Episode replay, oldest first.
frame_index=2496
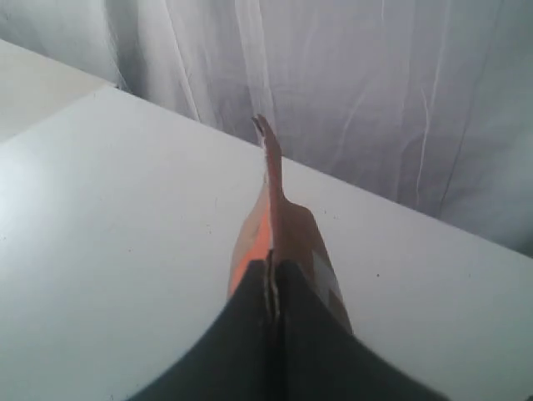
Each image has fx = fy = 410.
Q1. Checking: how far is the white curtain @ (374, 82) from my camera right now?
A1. 683 mm

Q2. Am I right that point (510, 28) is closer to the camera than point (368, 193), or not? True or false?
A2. true

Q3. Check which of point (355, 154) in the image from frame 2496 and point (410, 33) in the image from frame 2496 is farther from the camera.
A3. point (355, 154) in the image from frame 2496

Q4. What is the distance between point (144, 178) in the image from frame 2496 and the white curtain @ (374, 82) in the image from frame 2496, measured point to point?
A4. 451 mm

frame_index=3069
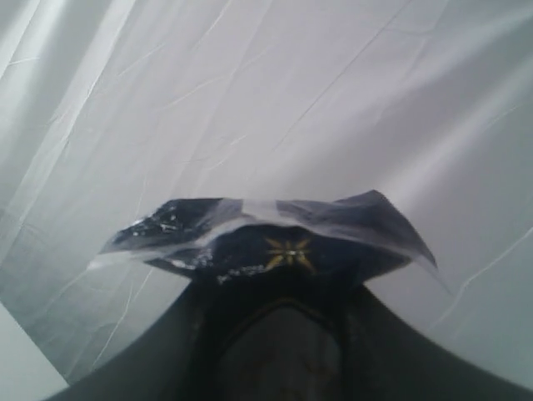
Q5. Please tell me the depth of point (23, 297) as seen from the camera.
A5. 904 mm

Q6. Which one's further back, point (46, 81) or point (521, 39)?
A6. point (46, 81)

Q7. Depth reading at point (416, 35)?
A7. 610 mm

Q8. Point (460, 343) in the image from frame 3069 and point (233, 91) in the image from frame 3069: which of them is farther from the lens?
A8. point (233, 91) in the image from frame 3069

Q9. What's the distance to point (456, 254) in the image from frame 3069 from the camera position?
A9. 564 mm

